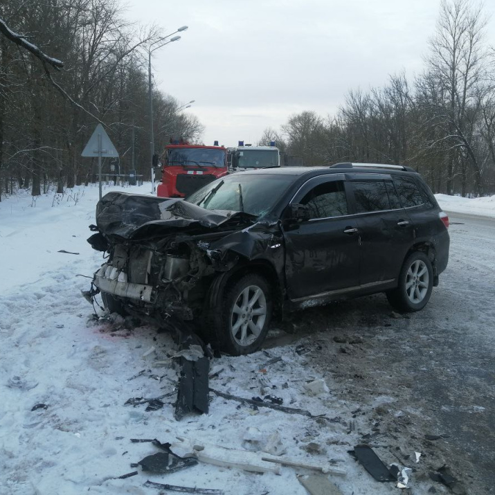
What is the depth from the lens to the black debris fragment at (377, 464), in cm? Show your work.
Opposite edges: (353, 447), (395, 481)
Real span across the view: about 33.3 cm
Span in the image = sqrt((395 - 353)^2 + (481 - 447)^2) = 54 px
Focal length: about 510 px
Depth = focal length * real span / span in the image = 510 * 33.3 / 54 = 314.5 cm
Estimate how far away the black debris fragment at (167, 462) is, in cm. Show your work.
Opposite edges: (137, 462), (197, 462)
Real span across the view: about 36.5 cm
Span in the image = 197 - 137 = 60 px
Depth = focal length * real span / span in the image = 510 * 36.5 / 60 = 310.2 cm
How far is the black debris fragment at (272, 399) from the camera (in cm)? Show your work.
Opposite edges: (263, 397), (283, 401)
Real span across the view: about 16.1 cm
Span in the image = sqrt((283 - 263)^2 + (401 - 397)^2) = 20 px
Depth = focal length * real span / span in the image = 510 * 16.1 / 20 = 410.6 cm
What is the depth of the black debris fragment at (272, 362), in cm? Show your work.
Opposite edges: (260, 366), (281, 357)
Real span across the view: about 21.6 cm
Span in the image = sqrt((281 - 260)^2 + (366 - 357)^2) = 23 px
Depth = focal length * real span / span in the image = 510 * 21.6 / 23 = 479.0 cm
